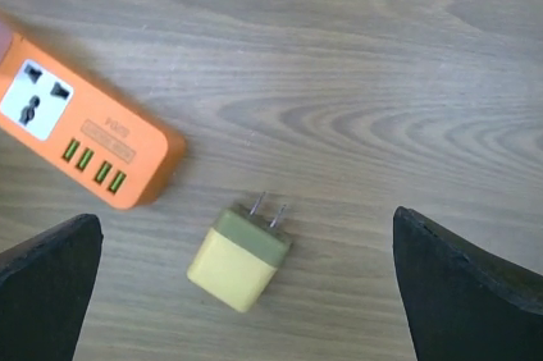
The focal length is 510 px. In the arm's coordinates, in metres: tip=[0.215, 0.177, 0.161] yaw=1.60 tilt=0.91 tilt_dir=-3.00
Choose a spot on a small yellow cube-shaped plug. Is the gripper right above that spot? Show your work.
Small yellow cube-shaped plug: pixel (243, 248)
Spot straight below the gripper: (289, 201)
Error right in the picture ≈ -0.022 m
Error up in the picture ≈ -0.023 m
Picture right, in the arm's axes = (cos(yaw), sin(yaw)) = (cos(1.60), sin(1.60)) = (-0.029, 1.000)
Picture up, in the arm's axes = (-sin(yaw), cos(yaw)) = (-1.000, -0.029)
Move = error right × picture right + error up × picture up = -0.022 × (-0.029, 1.000) + (-0.023) × (-1.000, -0.029) = (0.024, -0.021) m
Target = tip + move = (0.215, 0.177) + (0.024, -0.021) = (0.239, 0.156) m
Distance to move = √(0.024² + (-0.021)²) = 0.032 m
Lined up (within 0.02 m)? 0.032 ≥ 0.02, so no
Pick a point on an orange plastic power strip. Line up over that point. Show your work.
Orange plastic power strip: pixel (85, 129)
Spot straight below the gripper: (289, 201)
Error right in the picture ≈ -0.106 m
Error up in the picture ≈ 0.040 m
Picture right, in the arm's axes = (cos(yaw), sin(yaw)) = (cos(1.60), sin(1.60)) = (-0.029, 1.000)
Picture up, in the arm's axes = (-sin(yaw), cos(yaw)) = (-1.000, -0.029)
Move = error right × picture right + error up × picture up = -0.106 × (-0.029, 1.000) + 0.040 × (-1.000, -0.029) = (-0.037, -0.107) m
Target = tip + move = (0.215, 0.177) + (-0.037, -0.107) = (0.178, 0.070) m
Distance to move = √((-0.037)² + (-0.107)²) = 0.113 m
Already lined up (within 0.02 m)? 0.113 ≥ 0.02, so no
